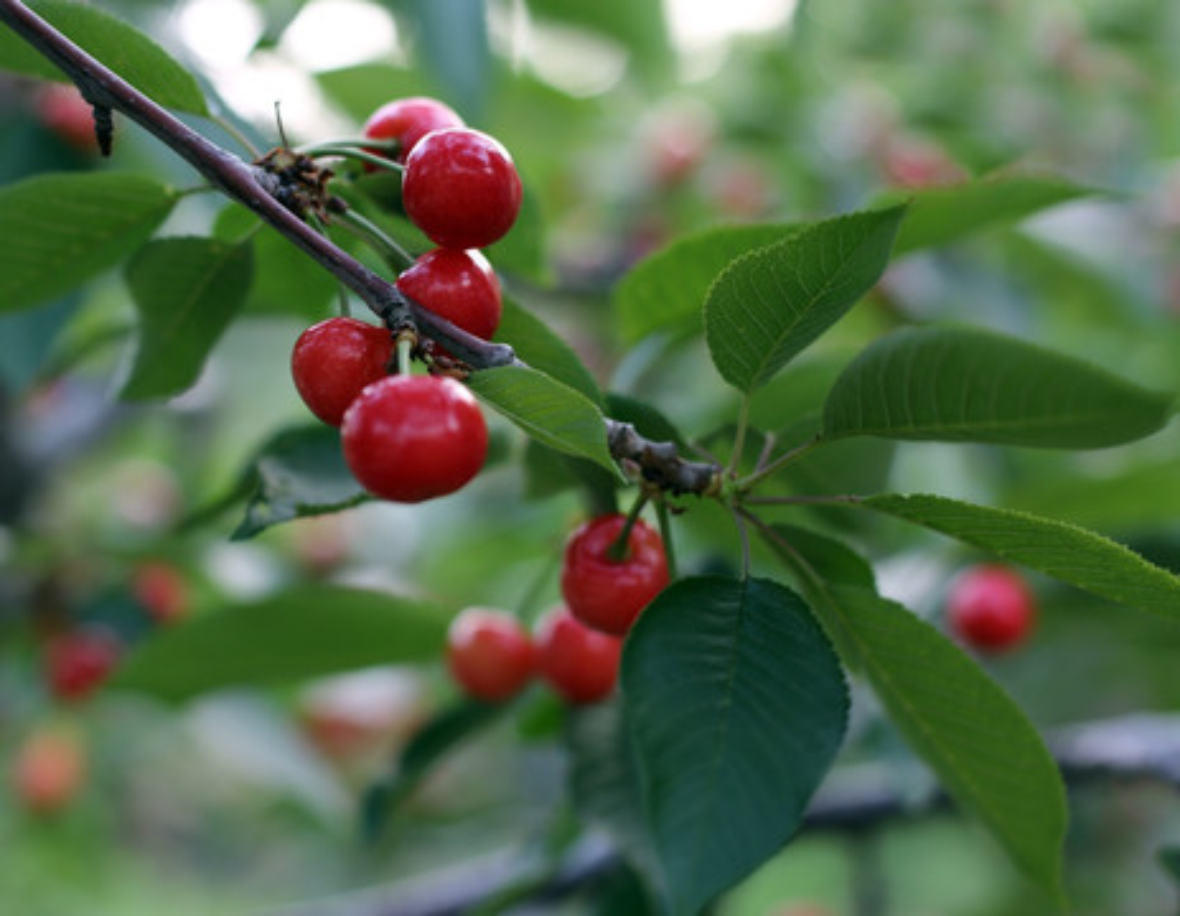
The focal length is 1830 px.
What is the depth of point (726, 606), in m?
0.275
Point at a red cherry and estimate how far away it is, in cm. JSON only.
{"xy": [413, 438], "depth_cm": 24.4}
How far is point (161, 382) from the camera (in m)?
0.321
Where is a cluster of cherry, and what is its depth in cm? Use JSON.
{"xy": [443, 281], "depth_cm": 26.6}
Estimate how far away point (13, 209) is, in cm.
30.0
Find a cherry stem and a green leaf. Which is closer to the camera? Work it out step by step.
Cherry stem: pixel (624, 533), depth: about 29.2 cm
Green leaf: pixel (286, 642), depth: about 41.1 cm
Comparison: 29.2 < 41.1
Closer to the camera: cherry stem
